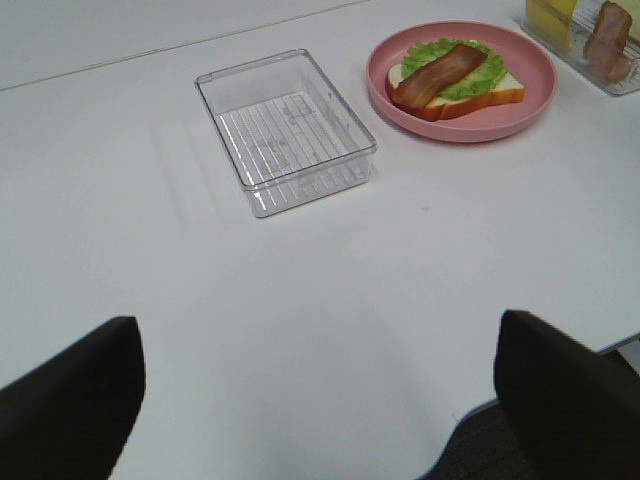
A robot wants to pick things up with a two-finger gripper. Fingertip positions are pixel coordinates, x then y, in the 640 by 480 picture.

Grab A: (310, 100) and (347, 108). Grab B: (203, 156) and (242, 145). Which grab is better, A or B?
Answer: B

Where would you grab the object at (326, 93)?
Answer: [[310, 109], [346, 98]]

